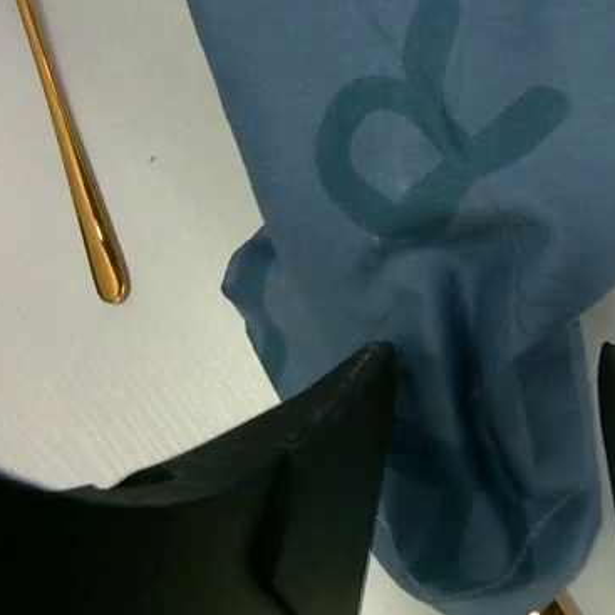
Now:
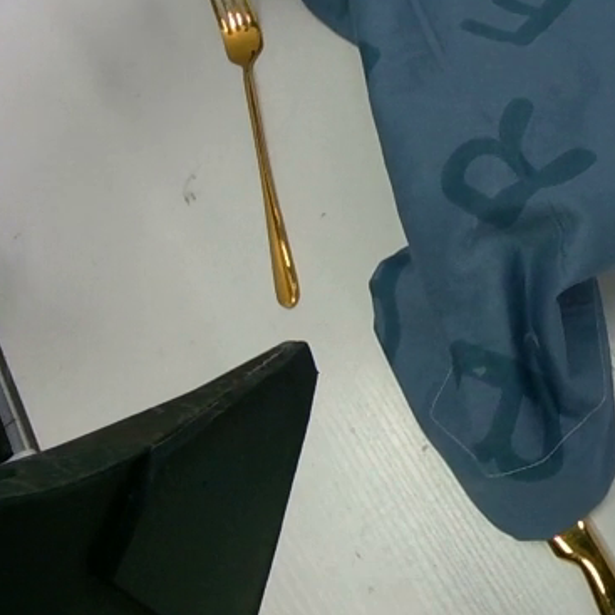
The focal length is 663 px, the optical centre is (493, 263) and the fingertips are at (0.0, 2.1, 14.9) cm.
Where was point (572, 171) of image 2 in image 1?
[530, 136]
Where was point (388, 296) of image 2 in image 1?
[255, 308]
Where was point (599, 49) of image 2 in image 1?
out of view
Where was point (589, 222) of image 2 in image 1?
[562, 240]
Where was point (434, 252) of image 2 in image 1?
[320, 278]
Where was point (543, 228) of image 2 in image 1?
[490, 240]
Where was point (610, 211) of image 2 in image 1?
[598, 217]
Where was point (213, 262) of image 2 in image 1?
out of view
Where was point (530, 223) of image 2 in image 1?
[467, 235]
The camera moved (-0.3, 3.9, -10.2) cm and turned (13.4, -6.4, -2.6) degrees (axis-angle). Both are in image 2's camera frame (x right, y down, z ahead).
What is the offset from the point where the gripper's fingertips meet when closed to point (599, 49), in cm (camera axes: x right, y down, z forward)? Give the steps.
In image 1: out of view, so can't triangulate
Estimated depth: about 30.1 cm
Right of the camera = (x - centre x) * depth / focal length = (599 - 493) * 30.1 / 663 = 4.8 cm
Down from the camera = (y - centre y) * depth / focal length = (49 - 263) * 30.1 / 663 = -9.7 cm
From the fingertips = (right, down, depth) - fingertips = (4.8, -9.7, 30.1) - (0.0, 2.1, 14.9) = (4.8, -11.8, 15.2) cm
Is that point where the fingertips would close? no
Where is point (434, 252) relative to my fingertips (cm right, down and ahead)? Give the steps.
In image 1: (320, 278)
Lens distortion: small
Without the rotation = (320, 278) rotated by (-13.4, 6.4, 2.6) degrees = (389, 428)
Disparity in y = 428 - 252 = 176 px
Pixels from centre = 428 - 263 = 165 px
Depth = (focal length * move down - pixels from centre * move ahead) / disparity = (663 * 3.9 - 165 * (-10.2)) / 176 = (2585.7 - (-1683)) / 176 = 4268.7 / 176 = 24.3 cm
Right of the camera = (x - centre x) * depth / focal length = (434 - 493) * 24.3 / 663 = -2.2 cm
Down from the camera = (y - centre y) * depth / focal length = (252 - 263) * 24.3 / 663 = -0.4 cm
From the fingertips = (right, down, depth) - fingertips = (-2.2, -0.4, 24.3) - (0.0, 2.1, 14.9) = (-2.2, -2.5, 9.4) cm
Is that point where the fingertips would close? no
